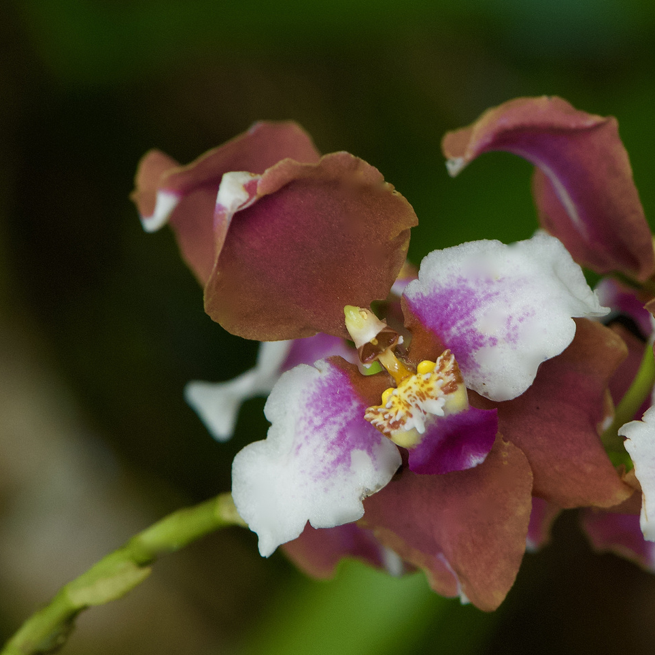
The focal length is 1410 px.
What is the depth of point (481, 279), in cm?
7.3
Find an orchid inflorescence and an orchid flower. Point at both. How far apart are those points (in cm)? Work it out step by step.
Orchid inflorescence: at (554, 361), depth ~ 7.7 cm
Orchid flower: at (410, 392), depth ~ 7.3 cm
Offset across the image ~ 0.8 cm
Depth offset = 7.7 - 7.3 = 0.4 cm
Distance = sqrt(offset across the image**2 + depth offset**2) = sqrt(0.8**2 + 0.4**2) = 0.9 cm
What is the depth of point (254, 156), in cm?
8.1
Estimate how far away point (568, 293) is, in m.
0.072
